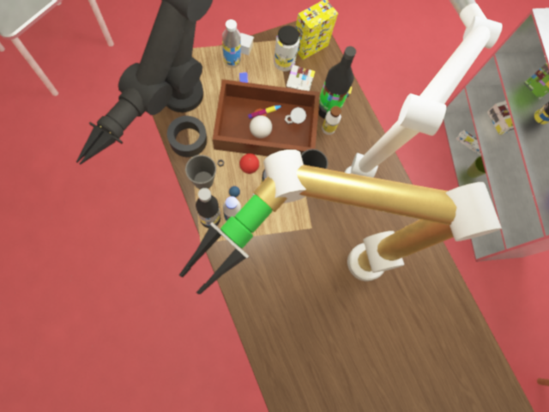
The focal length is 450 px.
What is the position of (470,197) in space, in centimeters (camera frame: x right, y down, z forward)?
(34.6, -1.5, 79.2)

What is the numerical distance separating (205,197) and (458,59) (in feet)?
2.054

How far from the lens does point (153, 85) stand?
119.7 cm

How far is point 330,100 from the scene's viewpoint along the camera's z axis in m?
1.309

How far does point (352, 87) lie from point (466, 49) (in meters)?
0.543

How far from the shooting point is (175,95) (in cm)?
134.0

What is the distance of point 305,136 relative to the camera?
4.559ft

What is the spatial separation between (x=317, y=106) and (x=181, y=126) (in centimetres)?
41.6

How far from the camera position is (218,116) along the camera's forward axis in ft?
4.287

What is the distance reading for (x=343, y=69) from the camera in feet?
3.913

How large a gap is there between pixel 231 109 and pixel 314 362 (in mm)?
789

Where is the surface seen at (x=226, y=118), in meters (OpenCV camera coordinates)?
(-0.149, -0.275, 1.386)

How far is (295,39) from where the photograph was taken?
1318 mm

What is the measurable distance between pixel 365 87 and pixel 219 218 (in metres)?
1.401

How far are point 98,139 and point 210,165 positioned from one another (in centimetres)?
30.8

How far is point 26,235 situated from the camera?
1971 mm

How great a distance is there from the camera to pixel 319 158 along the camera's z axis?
129.6 cm

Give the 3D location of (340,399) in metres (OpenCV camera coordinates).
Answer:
(0.176, 0.512, 1.183)
